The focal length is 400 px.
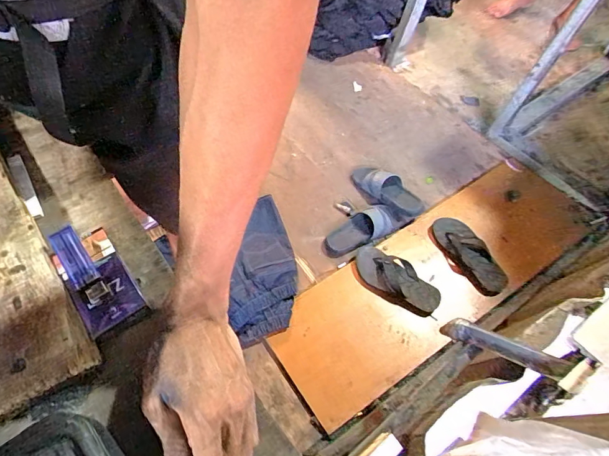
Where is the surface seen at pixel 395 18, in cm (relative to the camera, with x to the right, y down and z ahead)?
(39.8, -92.9, 180.2)

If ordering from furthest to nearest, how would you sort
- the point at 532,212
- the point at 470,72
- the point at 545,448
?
1. the point at 470,72
2. the point at 532,212
3. the point at 545,448

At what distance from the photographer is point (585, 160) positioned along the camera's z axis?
192.5 centimetres

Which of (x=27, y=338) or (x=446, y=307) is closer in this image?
(x=27, y=338)

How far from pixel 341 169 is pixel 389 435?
103.1 centimetres

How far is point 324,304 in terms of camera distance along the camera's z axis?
4.151 feet

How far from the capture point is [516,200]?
61.75 inches

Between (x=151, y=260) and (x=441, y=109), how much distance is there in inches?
68.98

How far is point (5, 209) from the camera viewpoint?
0.36m

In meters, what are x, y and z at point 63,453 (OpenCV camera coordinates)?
(-0.169, 0.158, 0.264)

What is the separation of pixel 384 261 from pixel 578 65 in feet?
4.92

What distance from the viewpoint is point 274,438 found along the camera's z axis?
0.33 meters

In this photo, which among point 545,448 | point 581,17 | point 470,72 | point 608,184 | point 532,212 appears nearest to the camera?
point 545,448

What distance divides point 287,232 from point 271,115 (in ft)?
3.81

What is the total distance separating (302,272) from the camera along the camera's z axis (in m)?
1.32

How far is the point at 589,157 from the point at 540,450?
1892mm

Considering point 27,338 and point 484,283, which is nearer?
point 27,338

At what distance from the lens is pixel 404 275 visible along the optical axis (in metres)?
1.30

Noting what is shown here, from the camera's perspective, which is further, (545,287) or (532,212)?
(532,212)

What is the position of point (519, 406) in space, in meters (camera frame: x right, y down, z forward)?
(0.402, 0.336, 0.785)

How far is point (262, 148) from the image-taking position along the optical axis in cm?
26.0

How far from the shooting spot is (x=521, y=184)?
5.132 ft

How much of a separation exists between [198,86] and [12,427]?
30.9 cm
